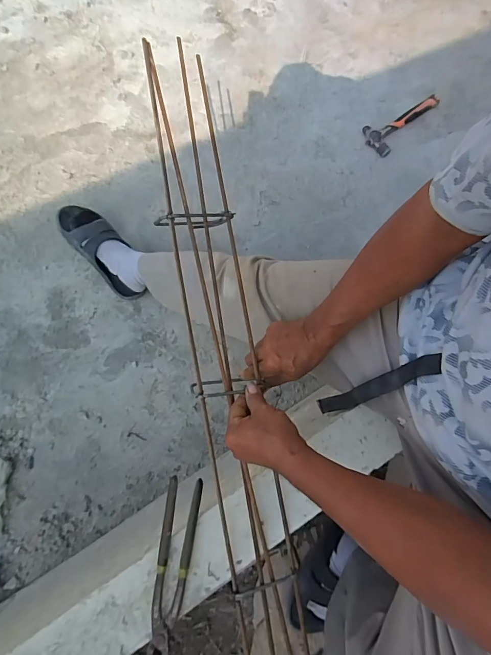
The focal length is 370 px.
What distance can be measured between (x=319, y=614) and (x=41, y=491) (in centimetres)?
70.7

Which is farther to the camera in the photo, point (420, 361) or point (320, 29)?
point (320, 29)

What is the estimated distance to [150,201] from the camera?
1.10 meters

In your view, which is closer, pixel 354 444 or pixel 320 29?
pixel 354 444

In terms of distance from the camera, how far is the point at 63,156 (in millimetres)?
1122

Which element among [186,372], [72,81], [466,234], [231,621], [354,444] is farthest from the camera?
[72,81]

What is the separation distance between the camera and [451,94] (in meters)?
1.04

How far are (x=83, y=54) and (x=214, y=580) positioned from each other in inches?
56.44

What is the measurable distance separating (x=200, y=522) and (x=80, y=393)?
1.987 ft

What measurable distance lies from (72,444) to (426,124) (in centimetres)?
136.7

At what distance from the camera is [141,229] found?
3.514ft

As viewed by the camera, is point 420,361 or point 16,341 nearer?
point 420,361

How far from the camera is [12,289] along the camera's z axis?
1.09 metres

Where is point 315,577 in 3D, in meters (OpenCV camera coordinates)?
(0.140, 0.466, 0.736)

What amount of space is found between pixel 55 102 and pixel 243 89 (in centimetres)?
57.9

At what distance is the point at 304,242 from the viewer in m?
1.05

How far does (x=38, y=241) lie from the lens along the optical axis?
108.9cm

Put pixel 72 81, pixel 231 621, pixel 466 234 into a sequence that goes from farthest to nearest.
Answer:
pixel 72 81 > pixel 231 621 > pixel 466 234

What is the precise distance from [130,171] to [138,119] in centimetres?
17.6

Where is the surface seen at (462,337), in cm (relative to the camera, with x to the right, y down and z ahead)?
(21.3, 0.7, 34.1)

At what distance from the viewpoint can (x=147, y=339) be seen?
3.427ft

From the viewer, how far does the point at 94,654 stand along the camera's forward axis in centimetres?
56.4

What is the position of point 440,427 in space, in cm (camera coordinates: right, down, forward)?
(21.5, 10.7, 39.6)
